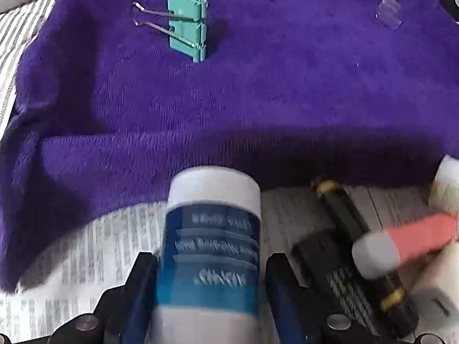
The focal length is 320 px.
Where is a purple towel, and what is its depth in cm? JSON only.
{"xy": [269, 79], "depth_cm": 18.1}
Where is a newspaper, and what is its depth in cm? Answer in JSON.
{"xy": [61, 287], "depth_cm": 11.8}
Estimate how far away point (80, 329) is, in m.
0.073
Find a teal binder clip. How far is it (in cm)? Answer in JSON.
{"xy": [189, 24], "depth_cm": 16.9}
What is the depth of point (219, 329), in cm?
8.7
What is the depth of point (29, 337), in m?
0.105
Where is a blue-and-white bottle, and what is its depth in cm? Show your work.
Position in the image: (209, 267)
Opposite edges: (156, 280), (259, 282)
Apparent size = √((259 − 156)² + (282 − 280)²) = 103 px
Real size ≈ 3.3 cm
Distance = focal length × real size / apparent size = 320 × 3.3 / 103 = 10.3 cm
